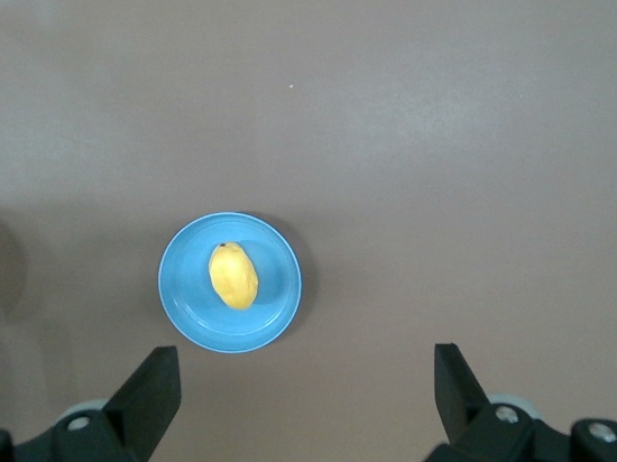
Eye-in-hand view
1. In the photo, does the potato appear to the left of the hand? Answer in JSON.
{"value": true}
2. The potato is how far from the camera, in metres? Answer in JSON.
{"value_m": 0.545}
